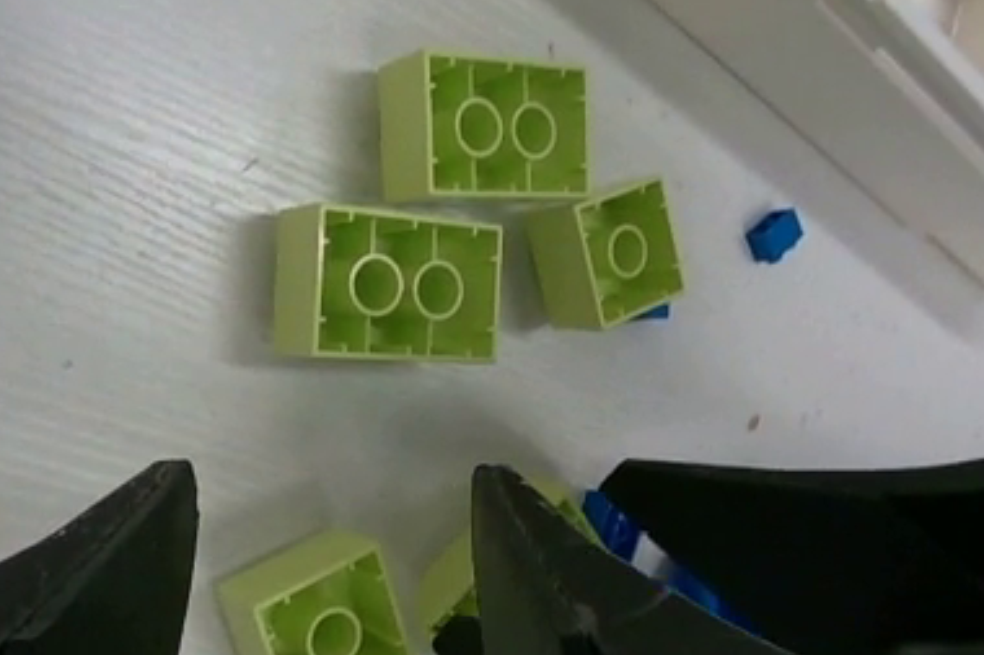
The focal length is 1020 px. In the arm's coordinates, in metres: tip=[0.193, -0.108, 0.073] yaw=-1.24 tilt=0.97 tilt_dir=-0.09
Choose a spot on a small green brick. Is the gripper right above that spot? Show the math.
Small green brick: at (319, 627)
Going straight down, the gripper lands at: (172, 429)
Error right in the image: about 0.026 m
Error up in the image: about -0.042 m
Image right, in the arm's axes = (cos(yaw), sin(yaw)) = (cos(-1.24), sin(-1.24)) = (0.325, -0.946)
Image up, in the arm's axes = (-sin(yaw), cos(yaw)) = (0.946, 0.325)
Move = error right * image right + error up * image up = 0.026 * (0.325, -0.946) + (-0.042) * (0.946, 0.325) = (-0.031, -0.038) m
New position = tip + move = (0.193, -0.108) + (-0.031, -0.038) = (0.162, -0.146) m
Length of the move = sqrt((-0.031)^2 + (-0.038)^2) = 0.049 m
Lined up (within 0.02 m)? 0.049 >= 0.02, so no
